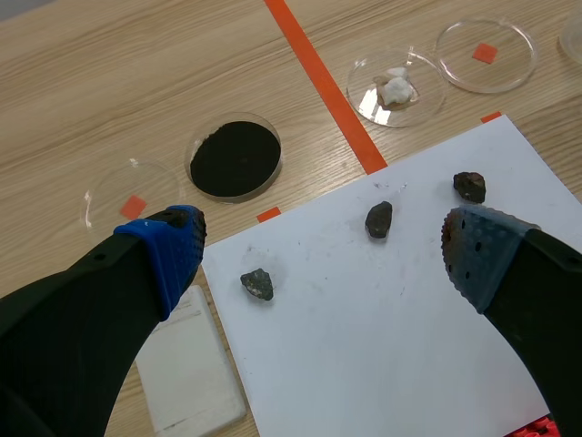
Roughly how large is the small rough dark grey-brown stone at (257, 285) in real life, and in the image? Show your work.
Real span ≈ 2.2 cm
Edge pixels: (252, 271), (263, 299)
Apparent span = √((263 − 252)² + (299 − 271)²) = 30 px
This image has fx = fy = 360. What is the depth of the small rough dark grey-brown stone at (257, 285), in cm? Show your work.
Depth = focal length × real span / apparent span = 360 × 2.2 / 30 = 26.4 cm
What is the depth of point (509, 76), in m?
0.33
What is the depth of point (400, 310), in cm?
26.5
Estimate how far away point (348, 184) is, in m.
0.31
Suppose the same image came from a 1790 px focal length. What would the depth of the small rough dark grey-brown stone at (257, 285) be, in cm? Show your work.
Depth = focal length × real span / apparent span = 1790 × 2.2 / 30 = 131.3 cm
